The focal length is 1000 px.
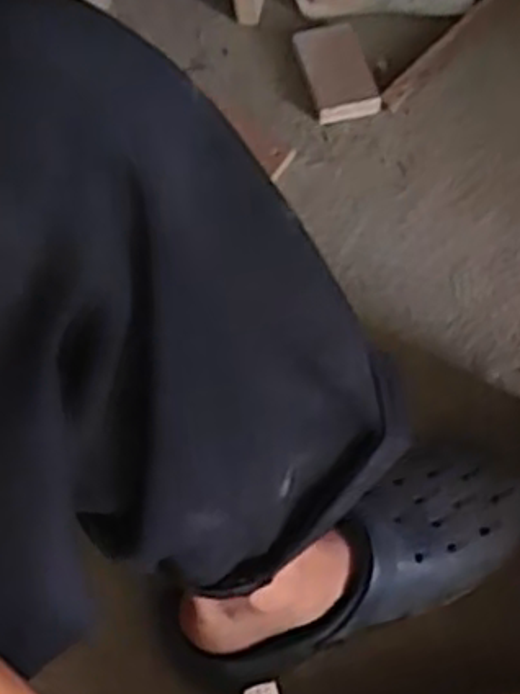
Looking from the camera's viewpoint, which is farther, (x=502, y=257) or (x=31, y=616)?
(x=502, y=257)

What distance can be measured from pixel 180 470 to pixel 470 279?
481 millimetres

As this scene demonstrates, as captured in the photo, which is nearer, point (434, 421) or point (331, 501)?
point (331, 501)

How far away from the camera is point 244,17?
0.978 meters

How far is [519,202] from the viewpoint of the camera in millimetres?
873

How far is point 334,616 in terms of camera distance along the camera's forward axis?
2.056 feet

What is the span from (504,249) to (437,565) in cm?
31.7

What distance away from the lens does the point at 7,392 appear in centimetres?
28.4

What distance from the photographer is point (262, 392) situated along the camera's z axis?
41.8cm

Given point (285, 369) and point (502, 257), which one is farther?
point (502, 257)

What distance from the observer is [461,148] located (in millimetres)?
895

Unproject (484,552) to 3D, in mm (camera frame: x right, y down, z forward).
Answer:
(151, 138, 664)

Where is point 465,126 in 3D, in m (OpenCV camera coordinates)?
(0.186, -0.199, 0.904)

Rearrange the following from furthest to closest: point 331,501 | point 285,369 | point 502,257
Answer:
point 502,257 > point 331,501 > point 285,369

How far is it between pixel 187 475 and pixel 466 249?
0.493 metres

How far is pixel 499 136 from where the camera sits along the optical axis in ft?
2.949

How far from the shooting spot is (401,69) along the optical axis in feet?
3.074

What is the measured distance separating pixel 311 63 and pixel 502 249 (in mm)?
253

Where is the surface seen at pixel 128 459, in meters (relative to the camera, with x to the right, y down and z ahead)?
(-0.052, 0.044, 0.390)

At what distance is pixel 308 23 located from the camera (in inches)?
37.29

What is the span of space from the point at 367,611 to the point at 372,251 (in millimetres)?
333

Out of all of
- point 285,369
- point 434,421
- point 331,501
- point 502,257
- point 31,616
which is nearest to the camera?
point 31,616

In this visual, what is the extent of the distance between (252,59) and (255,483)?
0.573 m
